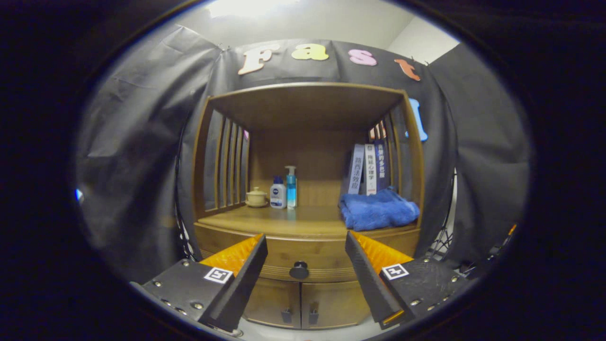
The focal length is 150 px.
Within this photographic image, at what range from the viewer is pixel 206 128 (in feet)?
1.18

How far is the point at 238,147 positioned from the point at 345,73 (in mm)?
744

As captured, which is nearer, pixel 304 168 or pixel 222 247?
pixel 222 247

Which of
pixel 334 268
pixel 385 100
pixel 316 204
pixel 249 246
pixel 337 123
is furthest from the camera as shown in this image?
pixel 316 204

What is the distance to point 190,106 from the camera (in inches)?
23.30

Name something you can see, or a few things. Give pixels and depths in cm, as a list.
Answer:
- drawer [303,258]: 27.3 cm
- folded blue towel [378,209]: 29.5 cm
- small lidded ceramic pot [256,197]: 56.7 cm
- blue pump bottle [291,188]: 59.5 cm

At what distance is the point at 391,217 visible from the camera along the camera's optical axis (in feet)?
0.92

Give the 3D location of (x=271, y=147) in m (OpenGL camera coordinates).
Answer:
(-0.161, 0.152, -0.677)

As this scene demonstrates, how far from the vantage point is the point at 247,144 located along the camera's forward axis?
65.4cm

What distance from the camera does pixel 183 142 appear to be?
605mm

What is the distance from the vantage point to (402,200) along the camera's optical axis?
1.065 feet

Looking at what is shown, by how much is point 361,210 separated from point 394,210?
7.2 centimetres

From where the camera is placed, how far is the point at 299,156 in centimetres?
66.9

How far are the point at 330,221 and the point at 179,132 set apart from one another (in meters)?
0.86

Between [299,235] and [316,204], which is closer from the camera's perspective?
[299,235]

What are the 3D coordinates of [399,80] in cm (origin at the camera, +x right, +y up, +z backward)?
(58.8, 71.1, -66.9)

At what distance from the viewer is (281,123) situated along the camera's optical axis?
0.58 metres

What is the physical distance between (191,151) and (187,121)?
0.717 ft
